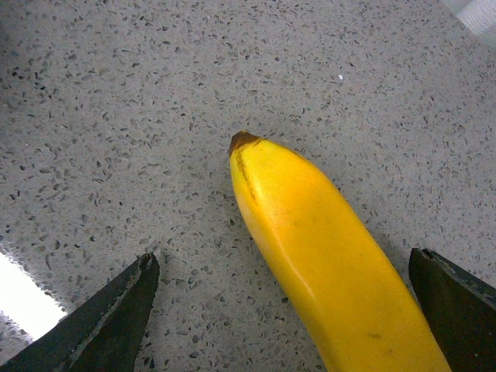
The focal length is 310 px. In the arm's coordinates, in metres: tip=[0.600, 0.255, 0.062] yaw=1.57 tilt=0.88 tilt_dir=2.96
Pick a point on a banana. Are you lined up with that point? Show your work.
Banana: at (326, 256)
Where the gripper would land, going straight down: (272, 258)
Error right in the image: about 0.014 m
Error up in the image: about 0.000 m
Image right, in the arm's axes = (cos(yaw), sin(yaw)) = (cos(1.57), sin(1.57)) = (0.001, 1.000)
Image up, in the arm's axes = (-sin(yaw), cos(yaw)) = (-1.000, 0.001)
Move = error right * image right + error up * image up = 0.014 * (0.001, 1.000) + 0.000 * (-1.000, 0.001) = (0.000, 0.014) m
Goal = tip + move = (0.600, 0.255) + (0.000, 0.014) = (0.600, 0.269) m
Length of the move = sqrt(0.000^2 + 0.014^2) = 0.014 m
Lined up (within 0.02 m)? 0.014 < 0.02, so yes
